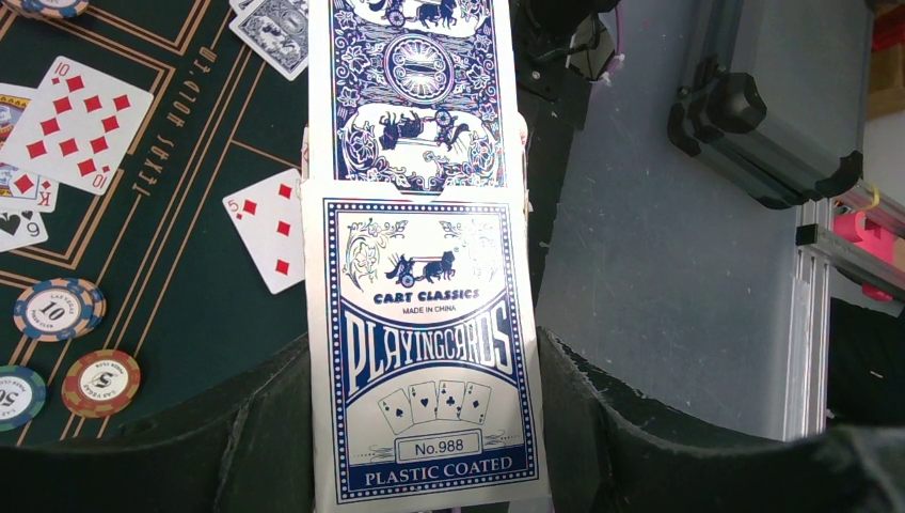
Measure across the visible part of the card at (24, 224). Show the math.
Real size: about 2.3 cm
Edges: (24, 212), (24, 246)
Size in pixels = 246 - 212 = 34 px
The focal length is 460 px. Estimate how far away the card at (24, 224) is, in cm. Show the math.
Depth = focal length * real size / size in pixels = 460 * 2.3 / 34 = 31.1 cm
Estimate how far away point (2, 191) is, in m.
0.306
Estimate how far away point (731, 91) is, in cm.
48.9
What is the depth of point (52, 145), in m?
0.321
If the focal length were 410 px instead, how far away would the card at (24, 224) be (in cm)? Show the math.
Depth = focal length * real size / size in pixels = 410 * 2.3 / 34 = 27.7 cm
